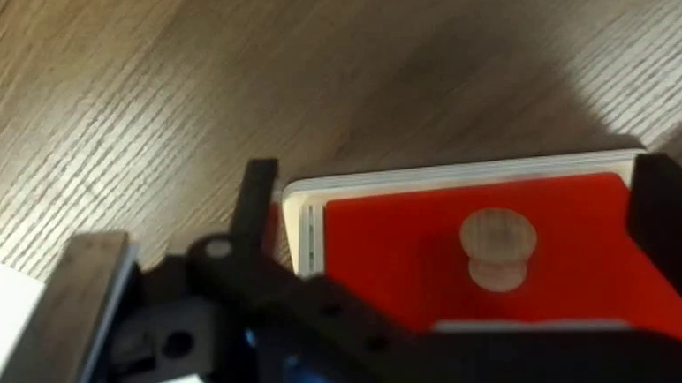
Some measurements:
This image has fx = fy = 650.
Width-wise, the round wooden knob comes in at 2.4 centimeters.
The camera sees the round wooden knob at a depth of 22.3 centimeters.
